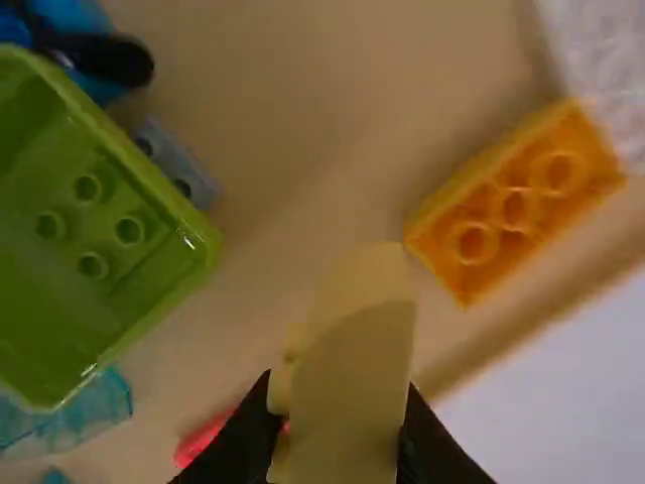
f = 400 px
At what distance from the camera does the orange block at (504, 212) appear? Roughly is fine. approx. 12 cm
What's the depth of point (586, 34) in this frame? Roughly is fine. approx. 11 cm
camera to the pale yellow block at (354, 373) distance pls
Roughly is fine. approx. 6 cm
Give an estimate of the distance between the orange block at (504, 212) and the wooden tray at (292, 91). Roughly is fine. approx. 7 cm
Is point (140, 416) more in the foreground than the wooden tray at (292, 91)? no
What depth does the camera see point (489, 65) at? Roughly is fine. approx. 12 cm
